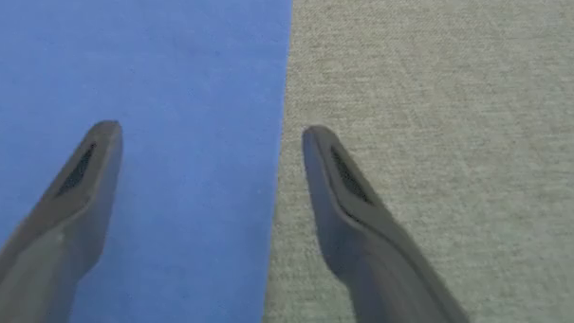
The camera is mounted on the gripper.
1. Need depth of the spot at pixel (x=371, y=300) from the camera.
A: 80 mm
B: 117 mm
A
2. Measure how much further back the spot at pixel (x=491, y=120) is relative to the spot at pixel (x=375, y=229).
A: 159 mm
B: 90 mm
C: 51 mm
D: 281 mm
C
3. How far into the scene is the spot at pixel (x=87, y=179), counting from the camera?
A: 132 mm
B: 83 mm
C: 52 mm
B
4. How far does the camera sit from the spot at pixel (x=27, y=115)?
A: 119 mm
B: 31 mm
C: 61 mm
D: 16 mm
A
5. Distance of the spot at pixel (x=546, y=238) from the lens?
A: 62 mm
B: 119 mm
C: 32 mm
B
